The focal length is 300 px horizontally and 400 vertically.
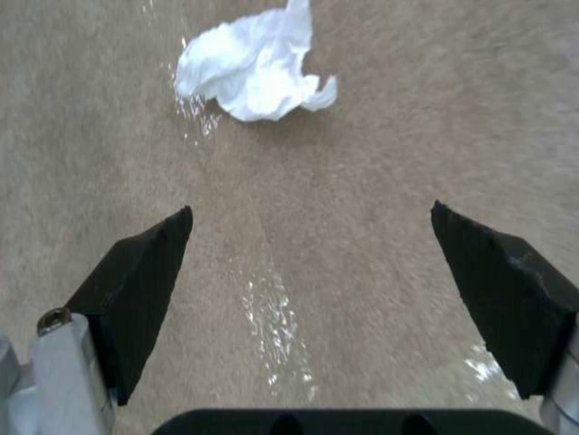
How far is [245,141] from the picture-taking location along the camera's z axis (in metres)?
0.262

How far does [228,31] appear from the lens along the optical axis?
24.8 centimetres

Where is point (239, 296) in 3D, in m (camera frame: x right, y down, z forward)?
(-0.044, 0.052, 0.257)

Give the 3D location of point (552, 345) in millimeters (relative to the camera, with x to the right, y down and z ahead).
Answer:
(60, 22, 66)

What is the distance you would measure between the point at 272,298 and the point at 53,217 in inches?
10.38

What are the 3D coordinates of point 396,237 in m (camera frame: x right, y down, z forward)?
(0.081, 0.012, 0.223)

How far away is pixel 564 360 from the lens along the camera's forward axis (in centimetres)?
6.5

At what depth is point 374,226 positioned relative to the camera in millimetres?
228

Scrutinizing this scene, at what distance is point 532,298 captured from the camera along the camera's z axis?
0.232 ft

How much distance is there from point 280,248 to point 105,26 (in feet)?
0.864

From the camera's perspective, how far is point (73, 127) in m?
0.318

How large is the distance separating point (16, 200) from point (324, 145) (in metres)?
0.359

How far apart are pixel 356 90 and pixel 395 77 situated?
3.0cm

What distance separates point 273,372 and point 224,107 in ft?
0.586

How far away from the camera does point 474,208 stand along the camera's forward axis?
20.6 cm

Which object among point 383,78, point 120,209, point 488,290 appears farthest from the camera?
point 120,209

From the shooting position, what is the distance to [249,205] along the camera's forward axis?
25.8 centimetres

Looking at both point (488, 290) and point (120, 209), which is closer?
point (488, 290)

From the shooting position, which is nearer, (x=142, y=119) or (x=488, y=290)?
(x=488, y=290)

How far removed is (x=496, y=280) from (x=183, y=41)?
0.964 ft

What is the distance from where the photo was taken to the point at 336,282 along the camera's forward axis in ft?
0.769

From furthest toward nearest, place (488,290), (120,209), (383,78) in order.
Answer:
(120,209)
(383,78)
(488,290)
